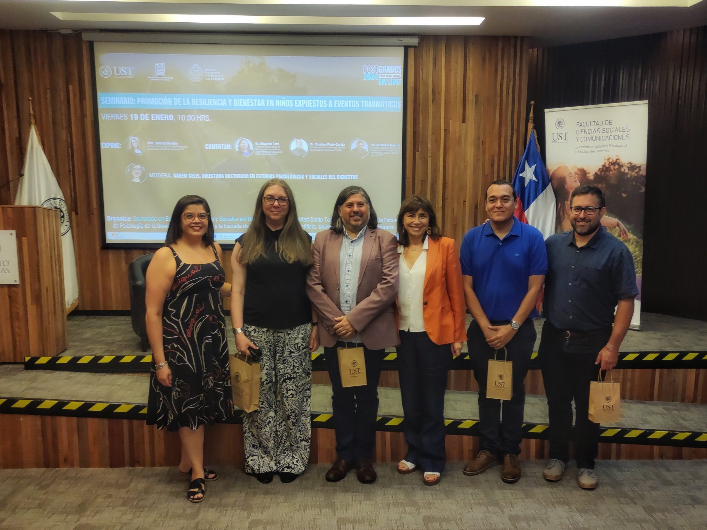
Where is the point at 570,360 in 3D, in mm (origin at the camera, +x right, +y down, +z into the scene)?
(1073, 472, 2176)

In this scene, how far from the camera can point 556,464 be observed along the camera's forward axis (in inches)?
89.4

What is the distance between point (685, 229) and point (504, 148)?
6.55ft

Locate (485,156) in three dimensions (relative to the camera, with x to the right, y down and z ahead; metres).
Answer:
(1.31, -1.09, 4.40)

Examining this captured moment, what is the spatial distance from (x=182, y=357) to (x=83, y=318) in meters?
2.90

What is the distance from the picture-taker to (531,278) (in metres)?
2.14

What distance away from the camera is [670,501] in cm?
211

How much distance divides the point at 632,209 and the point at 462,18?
2.22 m

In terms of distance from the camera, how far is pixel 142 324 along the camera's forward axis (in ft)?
10.6

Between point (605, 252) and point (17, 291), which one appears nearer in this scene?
point (605, 252)

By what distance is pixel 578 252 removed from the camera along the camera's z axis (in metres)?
2.12

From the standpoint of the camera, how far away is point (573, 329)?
2.12 metres

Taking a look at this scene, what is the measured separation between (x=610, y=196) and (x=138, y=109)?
14.4 feet

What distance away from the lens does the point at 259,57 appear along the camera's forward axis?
4.18 meters

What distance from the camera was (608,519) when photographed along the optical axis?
195cm

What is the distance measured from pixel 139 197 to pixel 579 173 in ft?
13.5

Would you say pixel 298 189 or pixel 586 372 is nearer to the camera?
pixel 586 372

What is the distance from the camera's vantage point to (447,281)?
216 centimetres

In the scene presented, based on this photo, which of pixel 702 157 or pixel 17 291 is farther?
pixel 702 157

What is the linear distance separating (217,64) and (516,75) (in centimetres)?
289

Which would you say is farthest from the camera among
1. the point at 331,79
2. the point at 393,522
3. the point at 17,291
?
the point at 331,79

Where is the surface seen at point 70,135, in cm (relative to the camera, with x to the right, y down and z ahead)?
(-270, -124, 420)

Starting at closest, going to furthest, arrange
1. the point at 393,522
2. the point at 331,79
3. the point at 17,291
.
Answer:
1. the point at 393,522
2. the point at 17,291
3. the point at 331,79
